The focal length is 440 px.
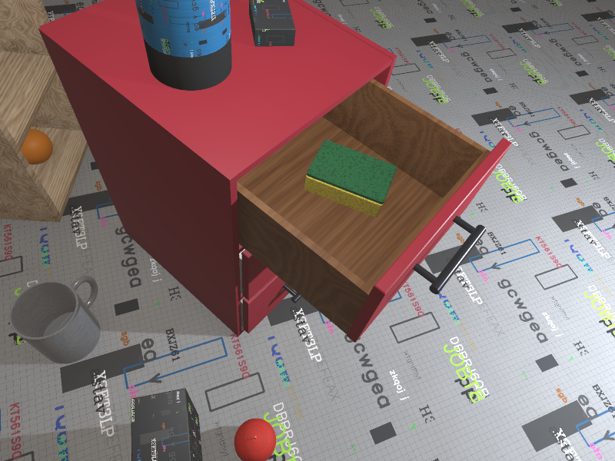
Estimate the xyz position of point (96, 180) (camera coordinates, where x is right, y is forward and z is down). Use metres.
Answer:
(-0.427, 0.889, -0.100)

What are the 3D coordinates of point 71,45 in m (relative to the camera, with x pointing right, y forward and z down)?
(-0.255, 0.475, -0.200)

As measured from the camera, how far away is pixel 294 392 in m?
0.709

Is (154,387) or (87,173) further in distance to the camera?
(87,173)

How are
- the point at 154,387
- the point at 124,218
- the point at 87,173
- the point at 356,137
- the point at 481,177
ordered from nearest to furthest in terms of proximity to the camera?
the point at 481,177 → the point at 356,137 → the point at 154,387 → the point at 124,218 → the point at 87,173

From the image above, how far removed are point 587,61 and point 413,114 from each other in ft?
3.725

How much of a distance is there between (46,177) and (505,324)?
36.52 inches

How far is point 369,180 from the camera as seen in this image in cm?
54.9

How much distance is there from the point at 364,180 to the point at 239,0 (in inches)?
11.01

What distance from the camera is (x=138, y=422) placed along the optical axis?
503 millimetres

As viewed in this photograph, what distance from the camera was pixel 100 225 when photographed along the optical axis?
0.834 meters

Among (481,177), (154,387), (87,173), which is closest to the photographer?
(481,177)

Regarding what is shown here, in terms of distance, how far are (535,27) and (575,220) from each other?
2.531ft

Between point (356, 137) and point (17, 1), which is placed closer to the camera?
point (356, 137)

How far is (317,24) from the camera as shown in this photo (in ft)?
1.803

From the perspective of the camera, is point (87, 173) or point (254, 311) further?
point (87, 173)

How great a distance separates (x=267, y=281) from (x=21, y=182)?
1.484 feet

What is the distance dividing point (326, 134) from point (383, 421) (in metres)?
0.458

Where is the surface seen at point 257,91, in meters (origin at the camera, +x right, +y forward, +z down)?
(-0.054, 0.469, -0.149)

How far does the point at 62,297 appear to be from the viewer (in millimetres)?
688

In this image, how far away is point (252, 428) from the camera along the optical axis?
0.623m

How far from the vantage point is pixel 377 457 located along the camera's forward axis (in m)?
0.670

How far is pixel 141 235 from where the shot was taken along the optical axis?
75.9 cm
